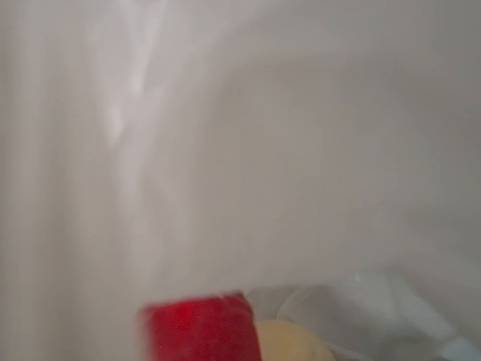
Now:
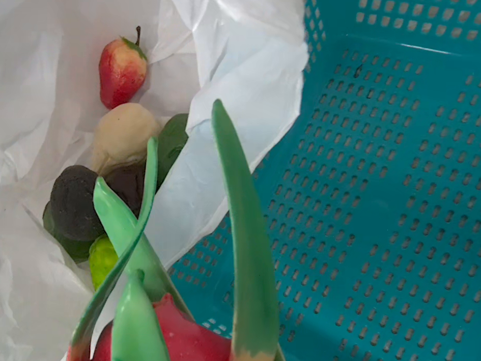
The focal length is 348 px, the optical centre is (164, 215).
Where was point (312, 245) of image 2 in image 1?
out of view
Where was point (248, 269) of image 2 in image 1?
moved
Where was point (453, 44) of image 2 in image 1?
out of view
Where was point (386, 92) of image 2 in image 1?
out of view
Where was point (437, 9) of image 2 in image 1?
out of view
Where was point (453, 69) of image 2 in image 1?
out of view
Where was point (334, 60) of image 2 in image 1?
out of view
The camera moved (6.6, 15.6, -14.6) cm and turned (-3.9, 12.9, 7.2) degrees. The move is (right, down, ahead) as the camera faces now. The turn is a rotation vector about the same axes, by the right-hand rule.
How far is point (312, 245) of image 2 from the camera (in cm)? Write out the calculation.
In image 1: out of view, so can't triangulate
Estimated depth: about 30.7 cm
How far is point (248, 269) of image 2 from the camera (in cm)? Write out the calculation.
In image 1: it moved, so can't triangulate
Estimated depth: about 10.8 cm
